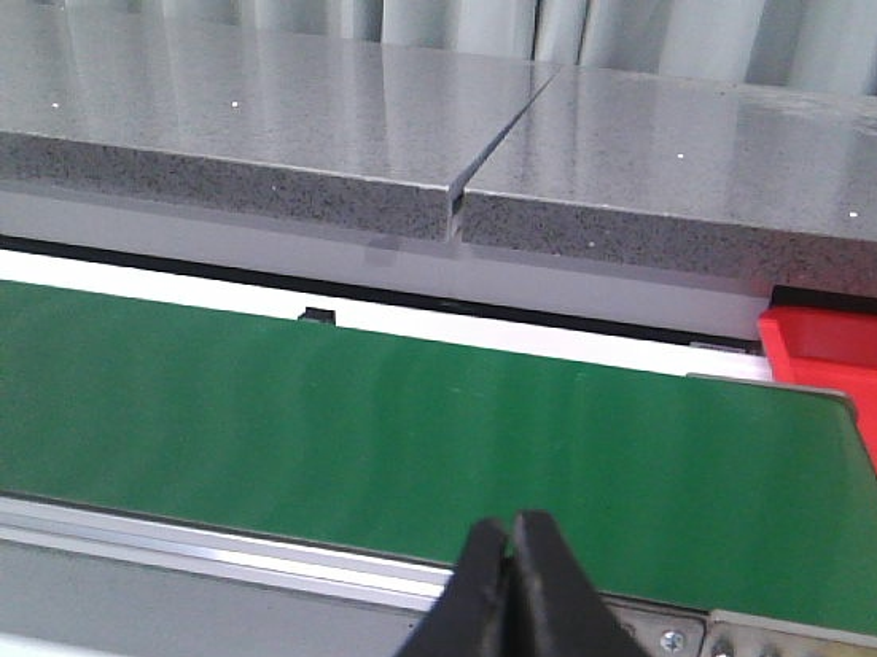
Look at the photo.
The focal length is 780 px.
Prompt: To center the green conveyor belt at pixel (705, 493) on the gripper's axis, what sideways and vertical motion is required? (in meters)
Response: Right by 0.072m, down by 0.080m.

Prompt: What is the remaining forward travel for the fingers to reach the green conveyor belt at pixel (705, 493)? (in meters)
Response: 0.165m.

